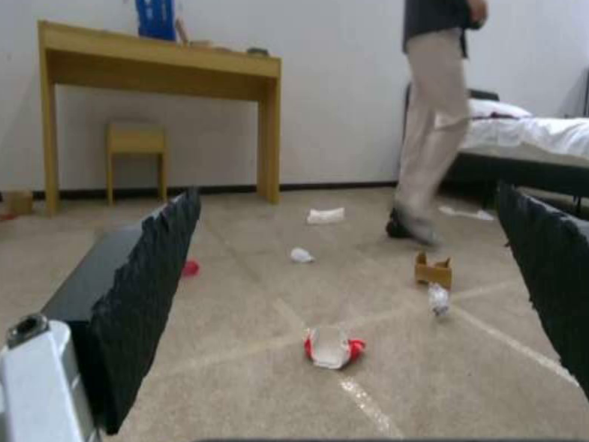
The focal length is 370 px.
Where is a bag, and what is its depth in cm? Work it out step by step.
Location: (153, 1)
Edges: (136, 7), (172, 4)
Span in pixels = sqrt((172 - 136)^2 + (7 - 4)^2) = 36 px
Real span: about 20.6 cm
Depth = focal length * real span / span in pixels = 370 * 20.6 / 36 = 211.7 cm
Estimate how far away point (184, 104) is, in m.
2.708
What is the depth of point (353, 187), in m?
3.478
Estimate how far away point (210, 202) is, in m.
2.555
